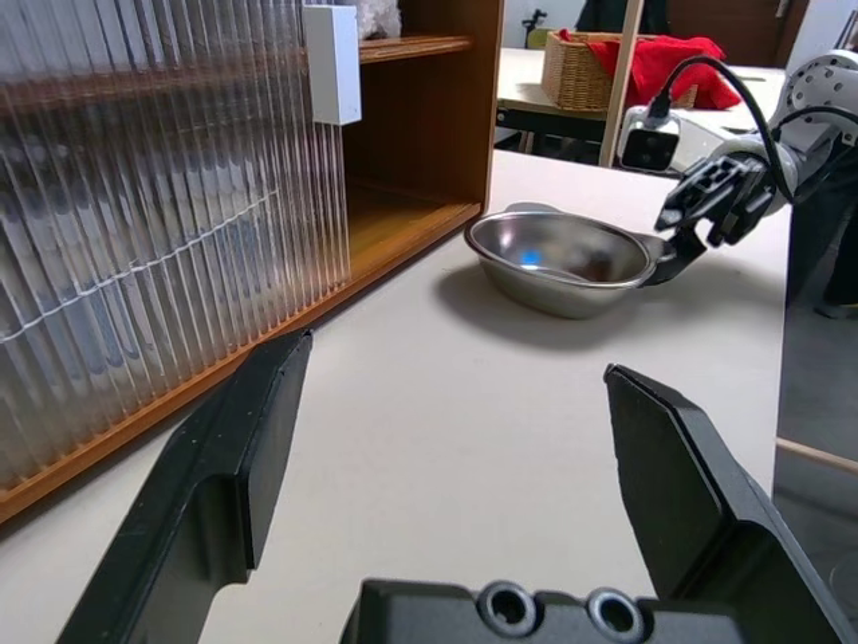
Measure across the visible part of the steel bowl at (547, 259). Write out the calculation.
True size ≈ 12.7 cm
Edges: (466, 237), (642, 285)
Apparent size = √((642 − 466)² + (285 − 237)²) = 182 px
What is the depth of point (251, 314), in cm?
29.6
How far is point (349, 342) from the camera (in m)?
0.342
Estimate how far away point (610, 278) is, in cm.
39.9
